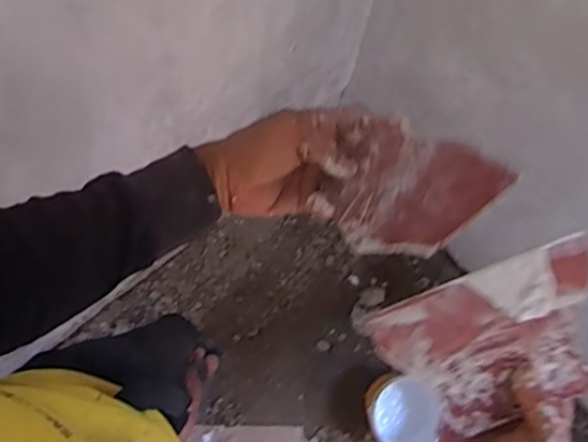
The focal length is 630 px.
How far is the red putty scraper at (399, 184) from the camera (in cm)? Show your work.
Edges: (338, 120), (514, 182)
Real span ≈ 14.0 cm
Apparent span = √((514 − 338)² + (182 − 120)²) = 187 px
Depth = focal length × real span / apparent span = 630 × 14.0 / 187 = 47.2 cm
